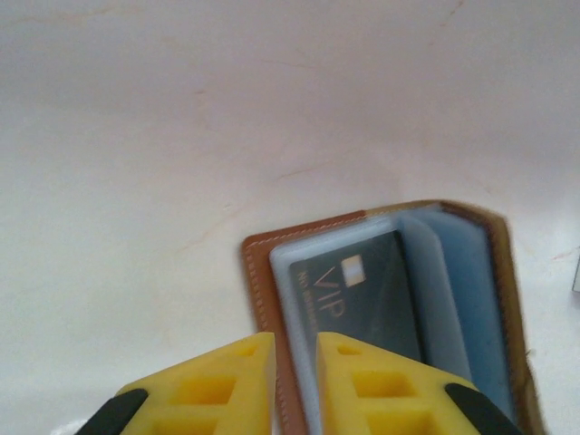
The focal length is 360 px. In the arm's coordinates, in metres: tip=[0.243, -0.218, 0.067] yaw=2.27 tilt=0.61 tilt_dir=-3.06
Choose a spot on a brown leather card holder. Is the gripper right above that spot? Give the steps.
Brown leather card holder: pixel (258, 272)
Going straight down, the gripper lands at: (247, 309)
Error right in the image ≈ 0.004 m
Error up in the image ≈ 0.015 m
Image right, in the arm's axes = (cos(yaw), sin(yaw)) = (cos(2.27), sin(2.27)) = (-0.644, 0.765)
Image up, in the arm's axes = (-sin(yaw), cos(yaw)) = (-0.765, -0.644)
Move = error right × image right + error up × image up = 0.004 × (-0.644, 0.765) + 0.015 × (-0.765, -0.644) = (-0.014, -0.007) m
Goal = tip + move = (0.243, -0.218) + (-0.014, -0.007) = (0.229, -0.225) m
Distance to move = √((-0.014)² + (-0.007)²) = 0.016 m
Lined up (within 0.02 m)? 0.016 < 0.02, so yes
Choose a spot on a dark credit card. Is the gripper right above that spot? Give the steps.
Dark credit card: pixel (362, 299)
Going straight down, the gripper lands at: (247, 309)
Error right in the image ≈ 0.051 m
Error up in the image ≈ 0.000 m
Image right, in the arm's axes = (cos(yaw), sin(yaw)) = (cos(2.27), sin(2.27)) = (-0.644, 0.765)
Image up, in the arm's axes = (-sin(yaw), cos(yaw)) = (-0.765, -0.644)
Move = error right × image right + error up × image up = 0.051 × (-0.644, 0.765) + 0.000 × (-0.765, -0.644) = (-0.033, 0.039) m
Goal = tip + move = (0.243, -0.218) + (-0.033, 0.039) = (0.210, -0.179) m
Distance to move = √((-0.033)² + 0.039²) = 0.051 m
Lined up (within 0.02 m)? 0.051 ≥ 0.02, so no
